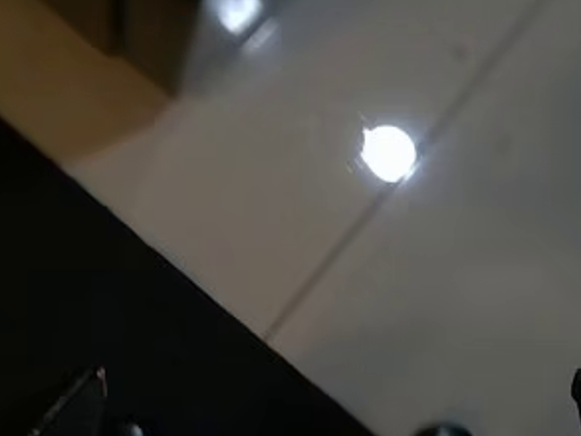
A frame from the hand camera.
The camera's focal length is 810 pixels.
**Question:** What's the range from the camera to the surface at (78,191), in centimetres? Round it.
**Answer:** Close to 65 centimetres.

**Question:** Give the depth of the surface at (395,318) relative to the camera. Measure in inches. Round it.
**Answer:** I'd say 27 inches.

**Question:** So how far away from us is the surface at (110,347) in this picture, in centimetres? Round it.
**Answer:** About 63 centimetres from the camera.

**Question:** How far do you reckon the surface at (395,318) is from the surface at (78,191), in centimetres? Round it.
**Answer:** Roughly 28 centimetres in a straight line.

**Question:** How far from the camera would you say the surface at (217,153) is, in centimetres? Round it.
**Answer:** Looks like 68 centimetres.

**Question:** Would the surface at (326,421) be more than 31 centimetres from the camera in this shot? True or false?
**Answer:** True.

